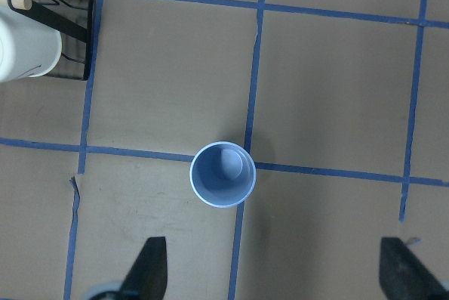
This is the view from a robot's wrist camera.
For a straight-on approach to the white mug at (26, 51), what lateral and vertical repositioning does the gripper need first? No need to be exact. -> You'd go 25 cm left and 11 cm up.
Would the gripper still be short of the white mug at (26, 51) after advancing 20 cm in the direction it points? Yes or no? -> Yes
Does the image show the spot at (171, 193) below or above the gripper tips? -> In the image, the spot at (171, 193) is above the gripper tips.
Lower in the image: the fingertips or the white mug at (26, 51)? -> In the image, the fingertips appear lower than the white mug at (26, 51).
